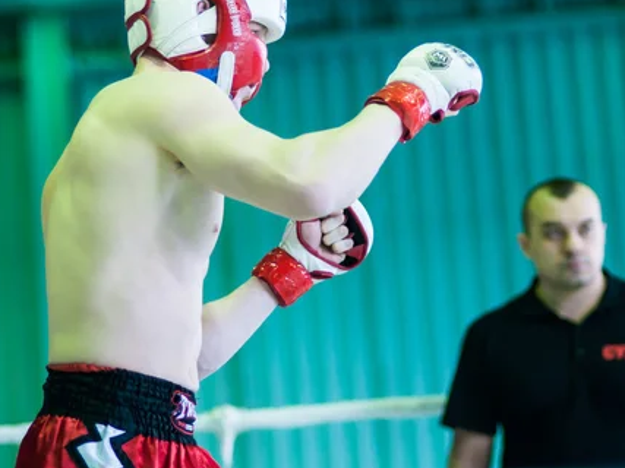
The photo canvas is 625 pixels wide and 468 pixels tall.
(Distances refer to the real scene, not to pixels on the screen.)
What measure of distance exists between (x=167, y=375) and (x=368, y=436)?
7.74 meters

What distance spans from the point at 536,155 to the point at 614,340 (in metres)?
4.85

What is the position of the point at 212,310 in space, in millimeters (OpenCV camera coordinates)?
(-201, 155, 4441)

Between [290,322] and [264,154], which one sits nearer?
[264,154]

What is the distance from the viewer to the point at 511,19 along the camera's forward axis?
11675 millimetres

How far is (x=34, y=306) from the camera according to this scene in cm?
1175

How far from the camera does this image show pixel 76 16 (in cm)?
1191

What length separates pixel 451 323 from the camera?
11464mm

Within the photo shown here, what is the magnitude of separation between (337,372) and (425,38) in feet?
6.10

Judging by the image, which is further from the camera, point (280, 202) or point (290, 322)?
point (290, 322)

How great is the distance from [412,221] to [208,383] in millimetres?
1365

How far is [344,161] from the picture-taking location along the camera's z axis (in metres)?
3.51

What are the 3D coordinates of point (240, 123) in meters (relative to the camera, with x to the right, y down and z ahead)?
(-0.12, -0.18, 3.54)

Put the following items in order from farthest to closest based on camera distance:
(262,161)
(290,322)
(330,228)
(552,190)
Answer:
(290,322) > (552,190) > (330,228) > (262,161)

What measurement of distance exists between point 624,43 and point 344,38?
149cm

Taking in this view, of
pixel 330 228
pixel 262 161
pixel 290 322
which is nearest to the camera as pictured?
pixel 262 161

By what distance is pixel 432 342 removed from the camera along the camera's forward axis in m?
11.4

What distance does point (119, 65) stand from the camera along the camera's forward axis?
462 inches

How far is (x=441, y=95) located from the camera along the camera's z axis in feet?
12.9

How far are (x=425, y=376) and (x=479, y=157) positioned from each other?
1188 millimetres

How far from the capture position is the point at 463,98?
160 inches

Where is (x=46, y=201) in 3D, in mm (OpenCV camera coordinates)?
(-508, -63, 4198)

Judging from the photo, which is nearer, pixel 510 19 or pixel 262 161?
pixel 262 161
